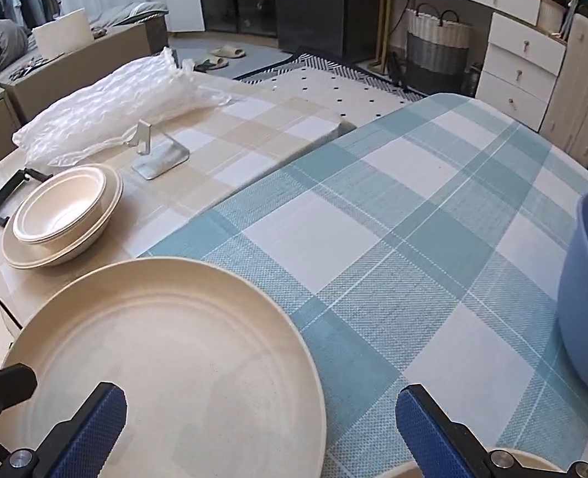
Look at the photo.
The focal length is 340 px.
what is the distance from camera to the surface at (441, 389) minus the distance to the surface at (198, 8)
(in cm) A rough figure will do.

-225

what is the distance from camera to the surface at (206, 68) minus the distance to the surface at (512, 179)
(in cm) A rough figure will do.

159

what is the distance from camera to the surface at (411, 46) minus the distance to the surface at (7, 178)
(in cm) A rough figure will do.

105

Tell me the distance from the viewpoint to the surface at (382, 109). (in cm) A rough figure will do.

150

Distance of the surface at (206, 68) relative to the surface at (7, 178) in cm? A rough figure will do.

166

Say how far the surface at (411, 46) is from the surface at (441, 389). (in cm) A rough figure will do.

192

